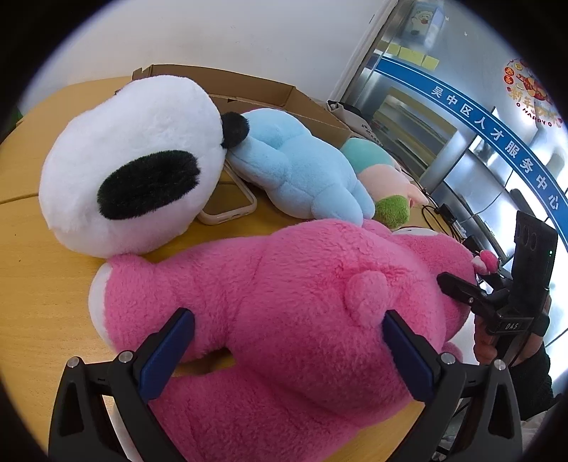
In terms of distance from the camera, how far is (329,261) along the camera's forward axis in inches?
4.56

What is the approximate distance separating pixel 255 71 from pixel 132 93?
939 millimetres

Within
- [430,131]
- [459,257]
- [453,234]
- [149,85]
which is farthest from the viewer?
[430,131]

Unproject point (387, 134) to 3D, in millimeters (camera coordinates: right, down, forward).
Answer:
(472, -508, 840)

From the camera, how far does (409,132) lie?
74.2 cm

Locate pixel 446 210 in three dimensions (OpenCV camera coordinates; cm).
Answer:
(52.9, -10.9, 56.8)

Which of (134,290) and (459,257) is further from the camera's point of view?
(459,257)

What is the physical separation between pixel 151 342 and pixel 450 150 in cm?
95.7

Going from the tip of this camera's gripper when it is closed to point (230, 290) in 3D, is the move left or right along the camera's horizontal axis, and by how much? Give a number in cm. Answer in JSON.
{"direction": "left", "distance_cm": 3.2}

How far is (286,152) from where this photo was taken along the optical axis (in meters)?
0.193

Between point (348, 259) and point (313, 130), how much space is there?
0.322m

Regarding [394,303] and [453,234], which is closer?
[394,303]

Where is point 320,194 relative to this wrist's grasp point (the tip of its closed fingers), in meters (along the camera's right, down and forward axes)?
(0.031, -0.079, 0.060)

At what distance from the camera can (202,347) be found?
0.370ft

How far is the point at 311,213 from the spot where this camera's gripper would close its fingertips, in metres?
0.102

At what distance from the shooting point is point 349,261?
0.116 metres

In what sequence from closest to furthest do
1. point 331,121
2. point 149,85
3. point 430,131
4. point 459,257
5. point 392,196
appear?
point 149,85
point 459,257
point 392,196
point 331,121
point 430,131

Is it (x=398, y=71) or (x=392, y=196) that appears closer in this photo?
(x=392, y=196)

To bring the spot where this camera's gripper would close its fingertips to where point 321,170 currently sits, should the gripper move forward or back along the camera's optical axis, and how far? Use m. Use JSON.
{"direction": "forward", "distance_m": 0.059}

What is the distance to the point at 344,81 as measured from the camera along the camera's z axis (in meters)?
0.859

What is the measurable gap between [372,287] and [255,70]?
99.7 cm

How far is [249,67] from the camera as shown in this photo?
0.695 meters

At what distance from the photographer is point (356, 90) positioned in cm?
89.1

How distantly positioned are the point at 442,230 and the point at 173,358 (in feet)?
2.159

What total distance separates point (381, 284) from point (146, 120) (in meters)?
0.144

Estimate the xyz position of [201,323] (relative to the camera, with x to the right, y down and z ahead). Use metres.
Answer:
(-0.048, 0.045, 0.112)

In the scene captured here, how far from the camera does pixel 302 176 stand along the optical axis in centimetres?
18.9
